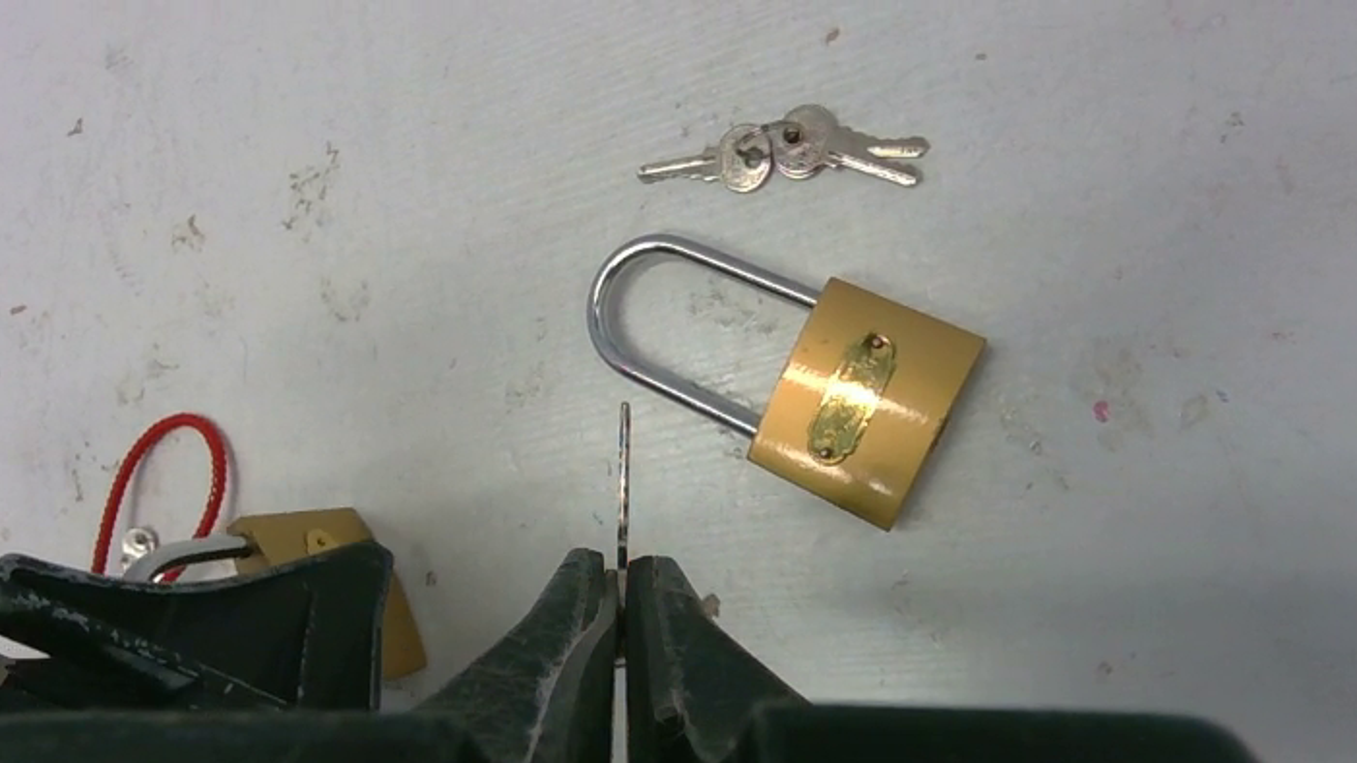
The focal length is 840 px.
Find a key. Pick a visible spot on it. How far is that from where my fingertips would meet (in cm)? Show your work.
Where the fingertips would meet: at (619, 567), depth ≈ 14.9 cm
Key: at (815, 144), depth ≈ 24.2 cm
Ahead = object depth - fingertip depth = 24.2 - 14.9 = 9.3 cm
Right of the fingertips ≈ 5.5 cm
Down from the fingertips ≈ -11.0 cm
Straight-line distance = √(ahead² + right² + down²) = √(9.3² + 5.5² + (-11.0)²) = 15.4 cm
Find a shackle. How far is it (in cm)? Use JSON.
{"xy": [645, 372], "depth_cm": 25.9}
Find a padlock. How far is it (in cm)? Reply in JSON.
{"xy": [844, 430], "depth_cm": 22.8}
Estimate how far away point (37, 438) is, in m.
0.40
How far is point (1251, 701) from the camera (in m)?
0.20
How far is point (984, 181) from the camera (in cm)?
22.7
